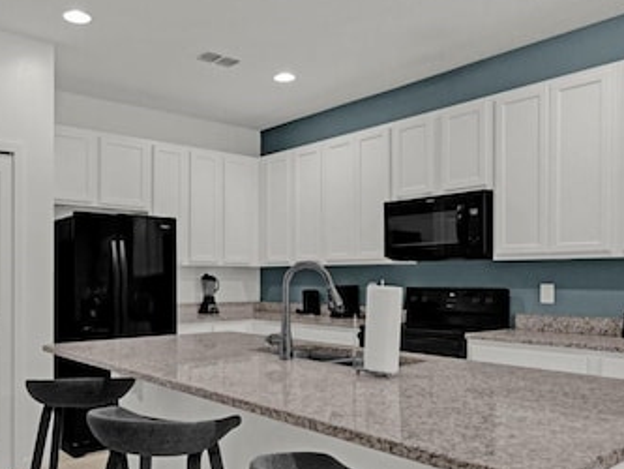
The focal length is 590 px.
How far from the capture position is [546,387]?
1.72 metres

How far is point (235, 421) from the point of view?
65.2 inches

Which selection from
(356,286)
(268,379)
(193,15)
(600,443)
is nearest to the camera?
(600,443)

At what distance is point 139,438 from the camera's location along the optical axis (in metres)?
1.52

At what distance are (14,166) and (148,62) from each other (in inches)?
47.7

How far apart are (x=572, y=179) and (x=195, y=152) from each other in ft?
9.29

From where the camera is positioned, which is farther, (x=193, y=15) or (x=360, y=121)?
(x=360, y=121)

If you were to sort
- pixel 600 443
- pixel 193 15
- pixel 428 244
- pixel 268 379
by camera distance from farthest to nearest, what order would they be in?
1. pixel 428 244
2. pixel 193 15
3. pixel 268 379
4. pixel 600 443

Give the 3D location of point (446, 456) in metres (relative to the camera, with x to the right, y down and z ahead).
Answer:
(0.22, 0.38, 1.04)

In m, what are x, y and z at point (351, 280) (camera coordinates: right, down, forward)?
(0.31, 0.41, 5.23)

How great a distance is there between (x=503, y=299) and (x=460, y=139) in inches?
41.9

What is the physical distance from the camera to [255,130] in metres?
6.03

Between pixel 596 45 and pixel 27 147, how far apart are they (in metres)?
3.40

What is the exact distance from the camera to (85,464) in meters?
3.45

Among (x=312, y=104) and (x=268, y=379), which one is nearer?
(x=268, y=379)

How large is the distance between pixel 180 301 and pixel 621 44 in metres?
3.59

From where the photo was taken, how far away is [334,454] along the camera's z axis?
5.51 feet

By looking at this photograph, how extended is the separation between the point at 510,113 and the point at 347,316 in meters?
1.94

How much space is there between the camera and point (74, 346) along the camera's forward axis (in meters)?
2.45

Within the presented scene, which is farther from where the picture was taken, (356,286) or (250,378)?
(356,286)

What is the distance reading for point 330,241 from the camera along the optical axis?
4.91m

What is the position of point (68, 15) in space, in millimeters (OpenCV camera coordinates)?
(-1393, -1242, 3300)

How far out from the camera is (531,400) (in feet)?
5.02
